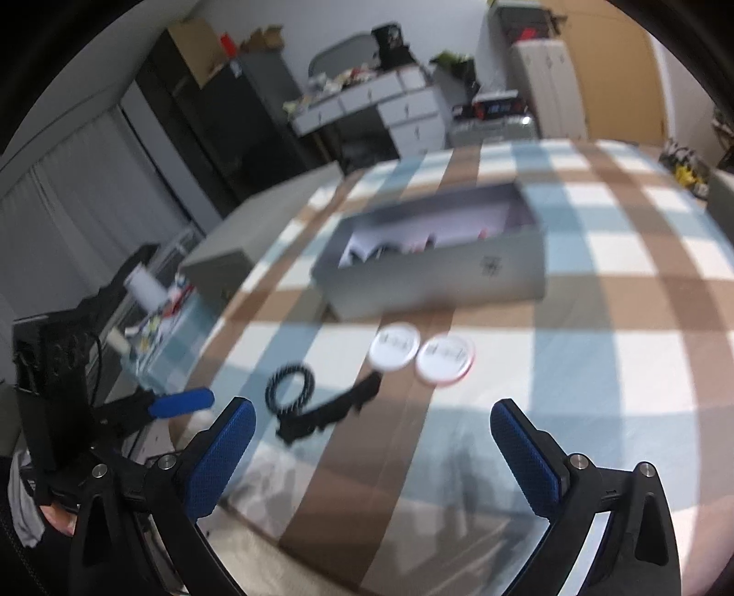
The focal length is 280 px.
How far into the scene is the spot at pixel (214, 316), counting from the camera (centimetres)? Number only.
83.8
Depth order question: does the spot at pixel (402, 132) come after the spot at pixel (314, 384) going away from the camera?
yes
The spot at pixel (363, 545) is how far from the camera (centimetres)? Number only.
12.4
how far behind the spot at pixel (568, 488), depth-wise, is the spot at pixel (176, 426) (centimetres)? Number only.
20.6
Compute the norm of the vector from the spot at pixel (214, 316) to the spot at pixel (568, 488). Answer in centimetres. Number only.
98.1
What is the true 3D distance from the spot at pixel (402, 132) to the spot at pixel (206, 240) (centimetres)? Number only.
131.3
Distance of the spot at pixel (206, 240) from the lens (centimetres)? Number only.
70.5
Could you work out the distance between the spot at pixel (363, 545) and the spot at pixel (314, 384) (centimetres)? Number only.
13.3
